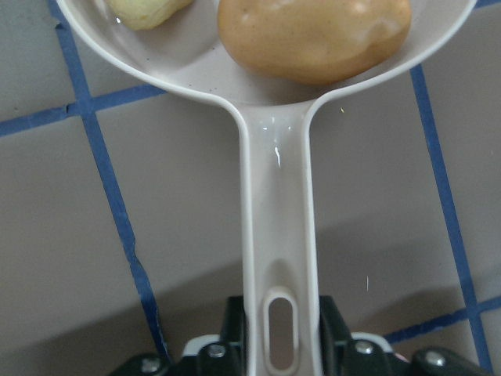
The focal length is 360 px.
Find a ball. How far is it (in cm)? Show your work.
Location: (313, 34)
Opposite edges: (222, 42), (403, 42)
Size in the image = 403 - 222 = 181 px
Physical size ~ 9.9 cm
Depth = focal length * physical size / size in the image = 360 * 9.9 / 181 = 19.7 cm
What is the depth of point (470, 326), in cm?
30.6
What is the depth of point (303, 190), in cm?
15.2
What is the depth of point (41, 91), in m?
0.258
